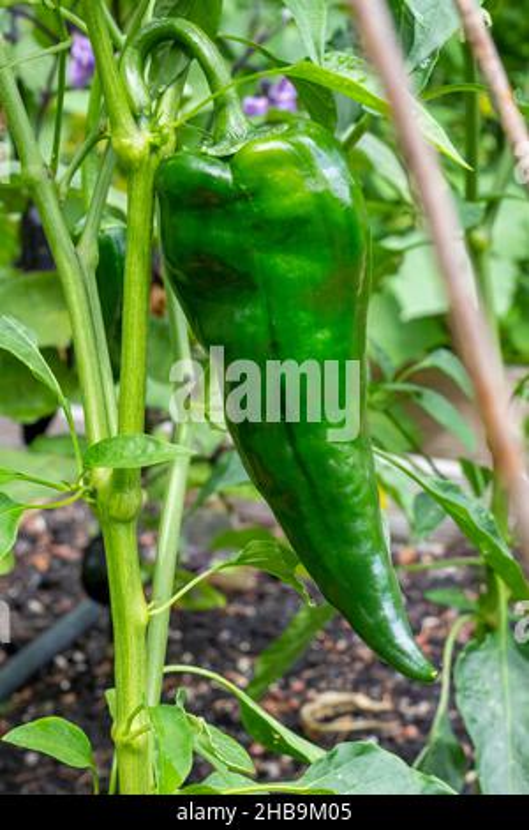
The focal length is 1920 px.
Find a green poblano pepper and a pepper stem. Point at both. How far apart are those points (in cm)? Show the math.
Green poblano pepper: at (284, 306), depth ≈ 49.5 cm
Pepper stem: at (207, 62), depth ≈ 48.1 cm
Offset in the image plane ≈ 6.3 cm
Depth offset = 49.5 - 48.1 = 1.4 cm
Straight-line distance = √(offset in the image plane² + depth offset²) = √(6.3² + 1.4²) = 6.5 cm
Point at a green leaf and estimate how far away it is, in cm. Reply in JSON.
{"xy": [369, 94], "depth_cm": 43.1}
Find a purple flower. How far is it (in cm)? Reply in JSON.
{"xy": [81, 60], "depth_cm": 89.2}
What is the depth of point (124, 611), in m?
0.508
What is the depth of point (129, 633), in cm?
50.8
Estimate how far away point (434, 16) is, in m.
0.482
